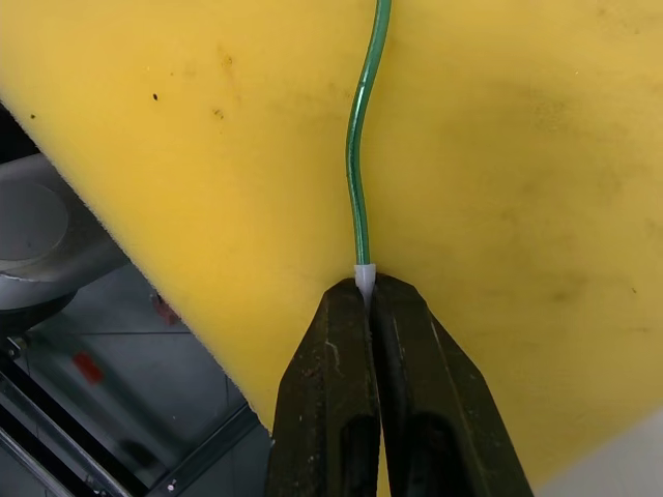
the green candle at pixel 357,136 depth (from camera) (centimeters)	8.9
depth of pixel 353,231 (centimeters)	9.3
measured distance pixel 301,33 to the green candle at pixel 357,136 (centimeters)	2.6
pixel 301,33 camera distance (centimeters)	8.8
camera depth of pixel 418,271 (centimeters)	9.5
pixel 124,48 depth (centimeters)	9.0
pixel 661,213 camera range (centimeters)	9.1
